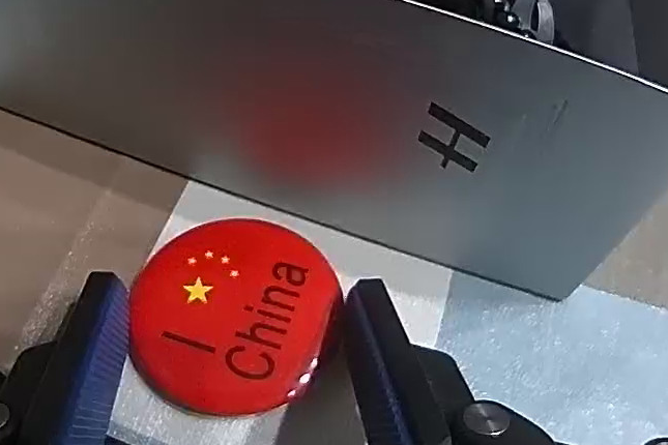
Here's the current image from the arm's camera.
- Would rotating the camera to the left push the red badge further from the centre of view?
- No
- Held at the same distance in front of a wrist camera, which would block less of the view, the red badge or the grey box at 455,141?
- The red badge
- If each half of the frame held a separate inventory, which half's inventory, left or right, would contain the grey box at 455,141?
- Right
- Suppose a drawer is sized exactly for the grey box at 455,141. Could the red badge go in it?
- Yes
